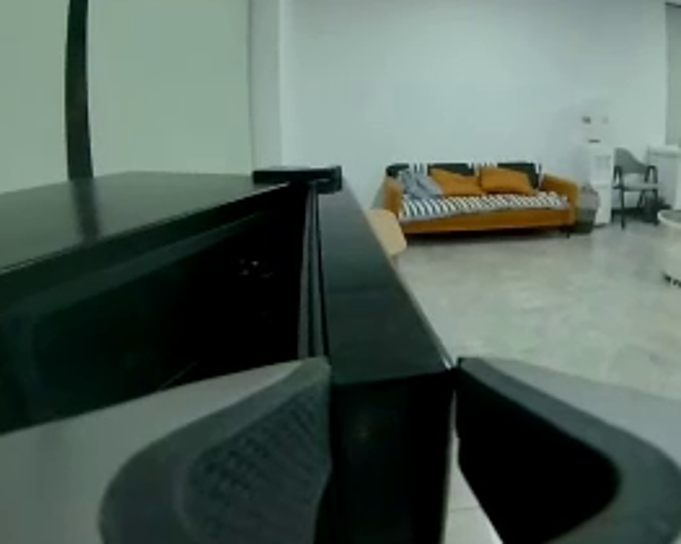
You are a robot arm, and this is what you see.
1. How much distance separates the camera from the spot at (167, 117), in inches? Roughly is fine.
55
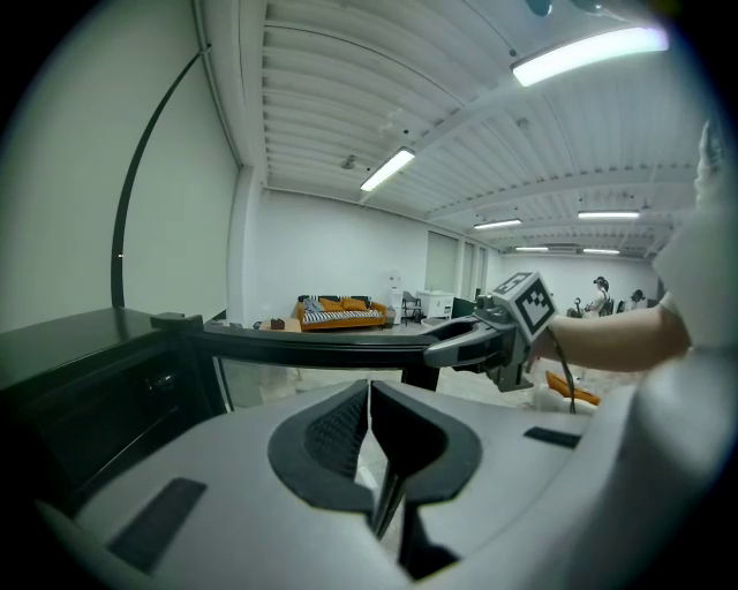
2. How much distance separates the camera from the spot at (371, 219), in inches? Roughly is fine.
154
